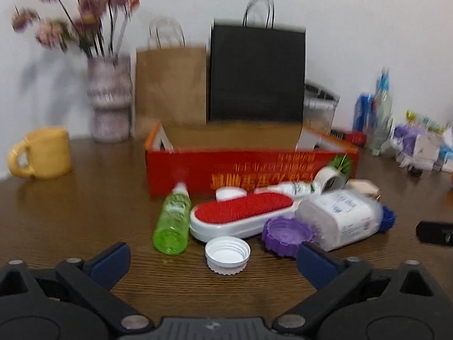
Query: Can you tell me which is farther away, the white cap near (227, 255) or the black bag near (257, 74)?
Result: The black bag.
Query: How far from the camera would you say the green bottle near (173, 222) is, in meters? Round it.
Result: ~0.25 meters.
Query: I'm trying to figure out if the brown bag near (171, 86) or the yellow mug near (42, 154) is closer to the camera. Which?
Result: The yellow mug.
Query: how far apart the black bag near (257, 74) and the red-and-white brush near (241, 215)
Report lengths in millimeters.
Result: ~504 millimeters.
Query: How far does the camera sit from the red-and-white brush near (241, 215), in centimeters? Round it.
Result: ~27 centimeters.
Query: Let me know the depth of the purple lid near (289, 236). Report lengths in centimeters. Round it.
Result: ~25 centimeters.
